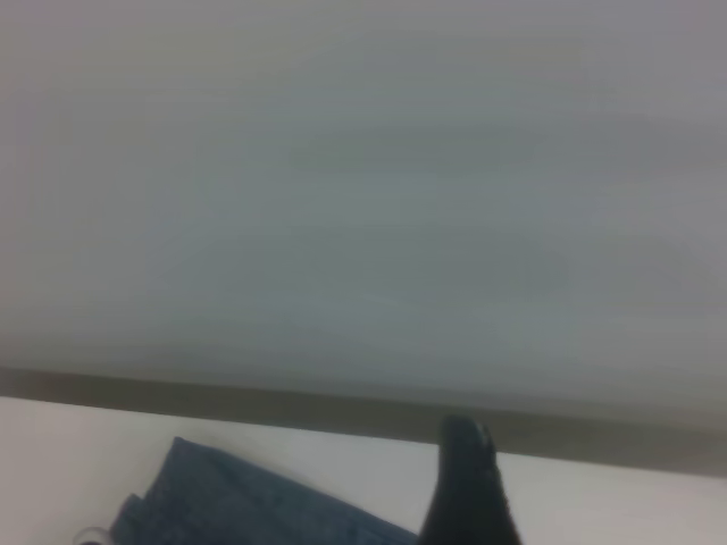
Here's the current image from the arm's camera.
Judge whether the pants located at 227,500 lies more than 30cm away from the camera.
yes
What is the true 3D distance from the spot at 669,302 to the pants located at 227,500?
40cm
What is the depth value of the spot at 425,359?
62cm
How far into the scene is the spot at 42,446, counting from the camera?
67cm
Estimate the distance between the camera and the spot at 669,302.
54cm
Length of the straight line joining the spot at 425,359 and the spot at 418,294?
7cm
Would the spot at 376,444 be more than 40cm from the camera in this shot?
yes
